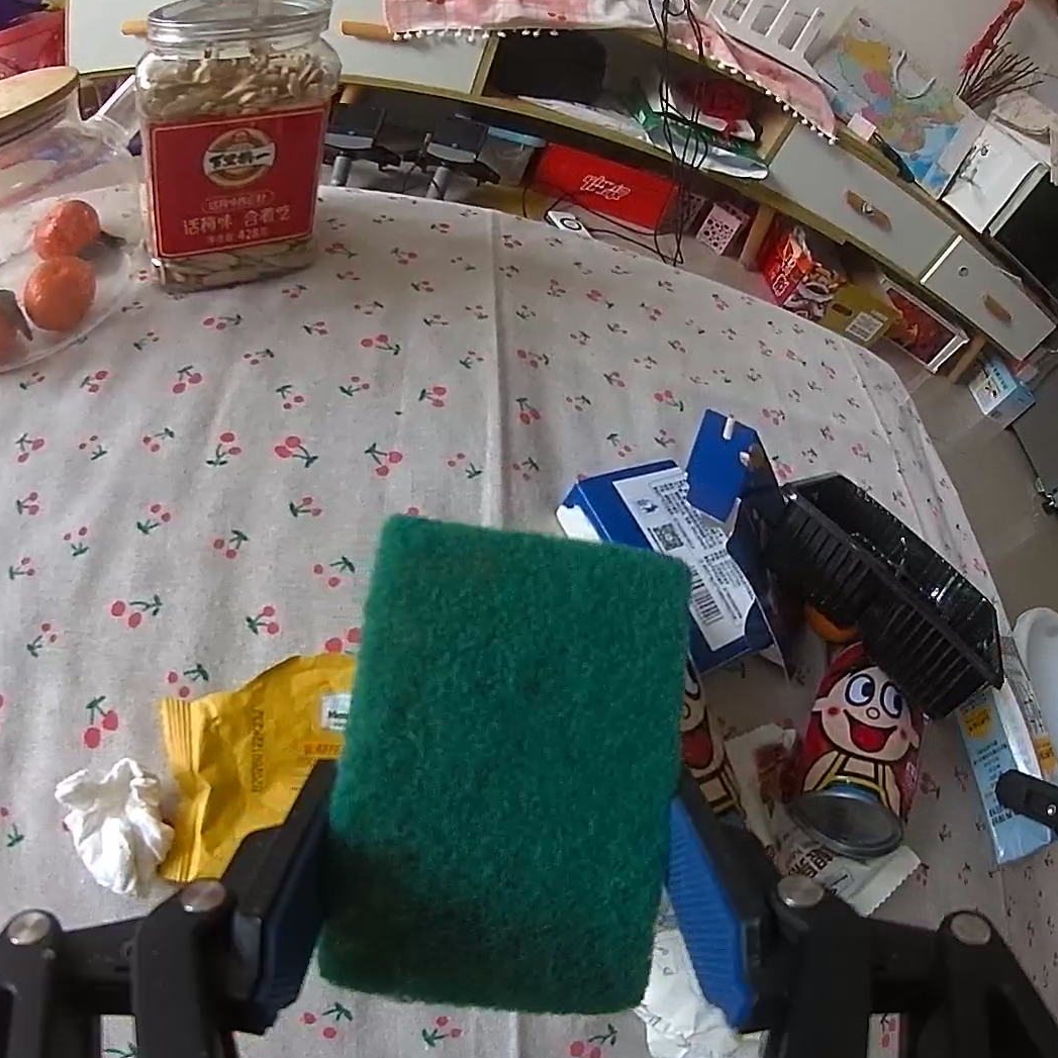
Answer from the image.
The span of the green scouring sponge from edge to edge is 2.2 inches.
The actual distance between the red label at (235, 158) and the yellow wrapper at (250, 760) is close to 9.9 inches.
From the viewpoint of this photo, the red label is 7.9 inches away.
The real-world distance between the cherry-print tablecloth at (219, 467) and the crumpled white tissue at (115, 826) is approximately 5.5 inches.
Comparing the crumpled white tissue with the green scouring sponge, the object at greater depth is the crumpled white tissue.
